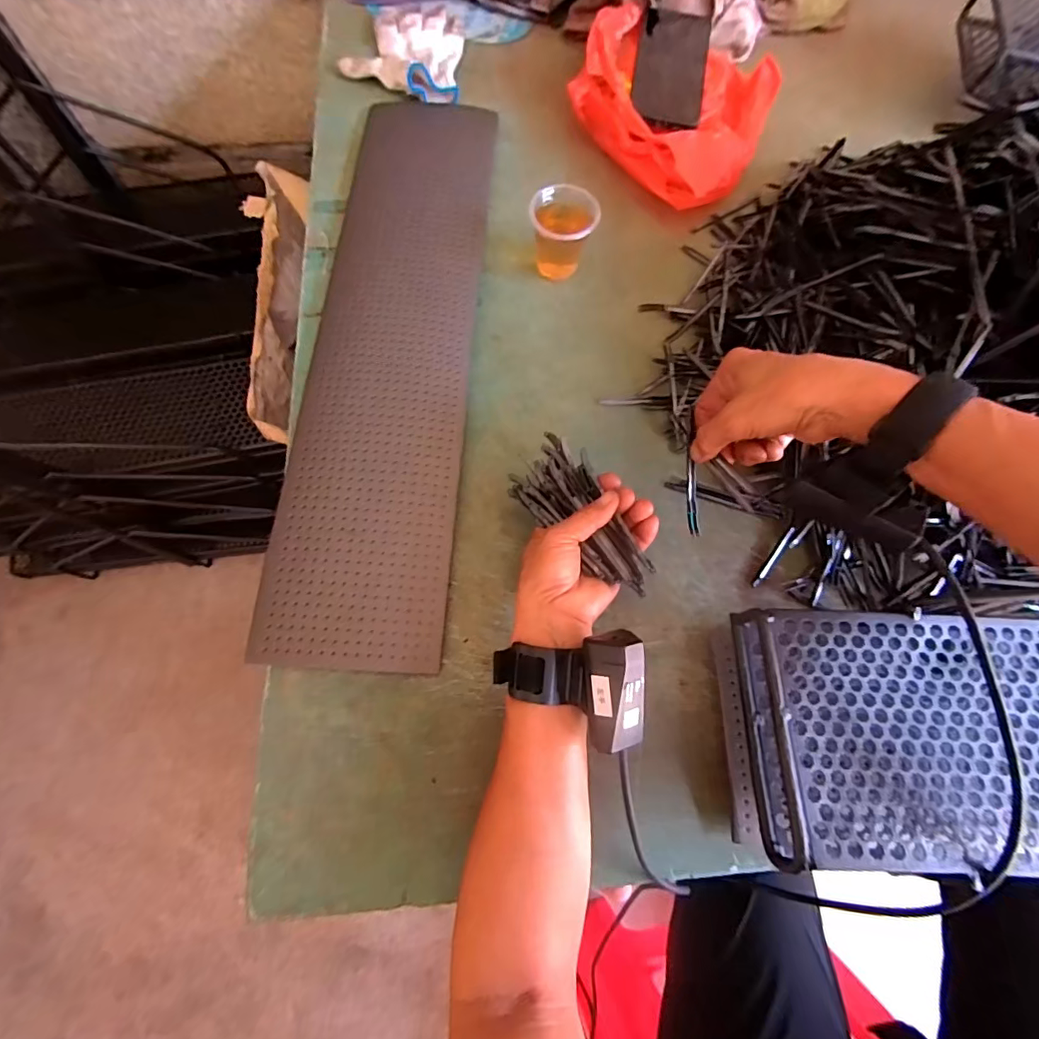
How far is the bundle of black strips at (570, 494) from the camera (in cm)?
37.3
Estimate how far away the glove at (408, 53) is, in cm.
58.8
